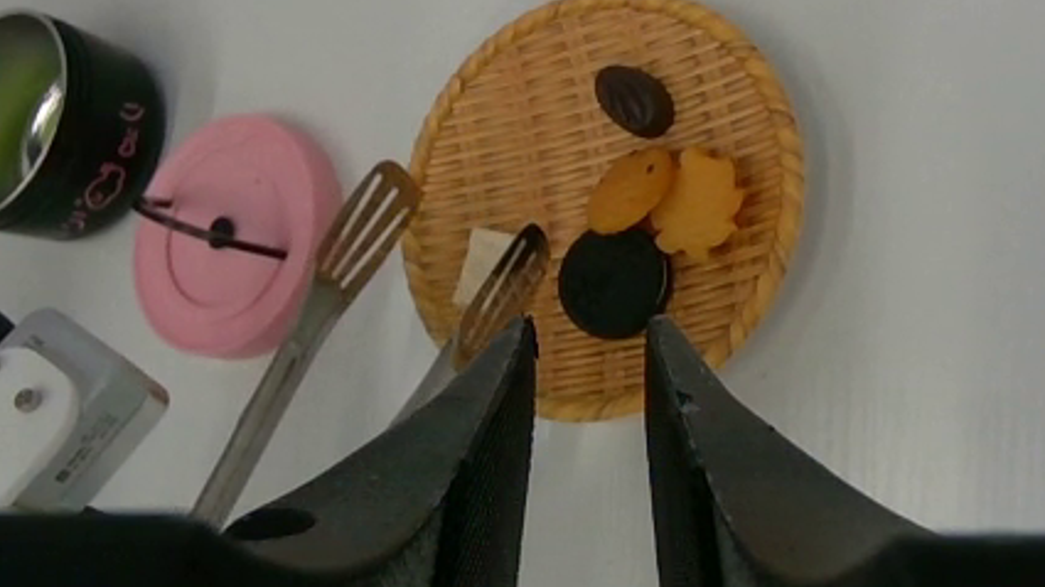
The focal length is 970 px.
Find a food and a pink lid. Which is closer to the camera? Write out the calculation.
Food: pixel (692, 222), depth ≈ 36.3 cm
Pink lid: pixel (249, 168), depth ≈ 48.0 cm
Comparison: 36.3 < 48.0
Closer: food
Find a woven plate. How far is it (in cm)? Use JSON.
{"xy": [517, 143], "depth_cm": 42.2}
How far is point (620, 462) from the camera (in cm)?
38.0
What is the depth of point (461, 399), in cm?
10.7
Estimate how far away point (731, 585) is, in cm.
6.0
